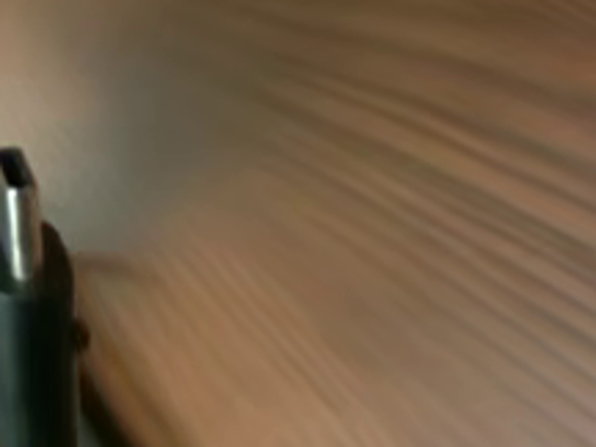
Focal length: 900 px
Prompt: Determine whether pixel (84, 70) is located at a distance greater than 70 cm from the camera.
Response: No.

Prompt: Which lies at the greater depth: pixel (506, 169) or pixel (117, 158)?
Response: Pixel (117, 158).

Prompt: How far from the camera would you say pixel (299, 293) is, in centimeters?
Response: 31.5 cm.

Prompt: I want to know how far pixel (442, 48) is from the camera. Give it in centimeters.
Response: 30.0 cm.

